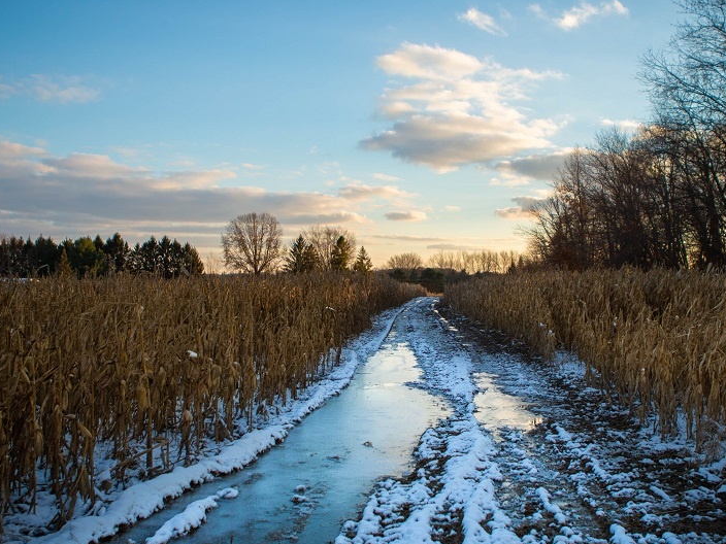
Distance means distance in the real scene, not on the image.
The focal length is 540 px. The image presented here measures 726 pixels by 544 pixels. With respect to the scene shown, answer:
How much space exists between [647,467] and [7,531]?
15.1 feet

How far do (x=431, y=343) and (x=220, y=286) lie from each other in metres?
5.81

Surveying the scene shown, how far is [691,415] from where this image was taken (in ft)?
16.0

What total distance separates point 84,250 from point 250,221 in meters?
19.5

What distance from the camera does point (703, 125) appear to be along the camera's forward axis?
18.1m

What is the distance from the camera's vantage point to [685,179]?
870 inches

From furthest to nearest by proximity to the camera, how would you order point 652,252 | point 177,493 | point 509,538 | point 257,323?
point 652,252 → point 257,323 → point 177,493 → point 509,538

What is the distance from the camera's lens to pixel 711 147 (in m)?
19.5

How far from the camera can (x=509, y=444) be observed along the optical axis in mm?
5129

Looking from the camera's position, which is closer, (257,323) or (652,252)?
(257,323)

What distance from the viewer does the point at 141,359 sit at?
4516mm

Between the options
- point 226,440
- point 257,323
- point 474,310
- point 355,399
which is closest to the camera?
point 226,440

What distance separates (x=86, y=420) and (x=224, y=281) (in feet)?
25.1

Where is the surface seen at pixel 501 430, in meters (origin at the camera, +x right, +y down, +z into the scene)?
(1.51, 1.69, 5.67)

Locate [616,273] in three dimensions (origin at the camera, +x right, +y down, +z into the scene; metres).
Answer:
(6.68, 0.04, 13.49)

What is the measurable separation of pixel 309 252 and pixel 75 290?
49198mm

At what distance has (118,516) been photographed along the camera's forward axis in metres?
3.68

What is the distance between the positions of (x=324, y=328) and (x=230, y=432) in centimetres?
496

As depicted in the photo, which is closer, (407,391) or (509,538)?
(509,538)

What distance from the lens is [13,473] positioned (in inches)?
146

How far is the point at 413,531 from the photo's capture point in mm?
3309

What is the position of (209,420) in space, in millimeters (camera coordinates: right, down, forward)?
(-1576, 1559, 5867)

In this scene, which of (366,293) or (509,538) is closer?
(509,538)
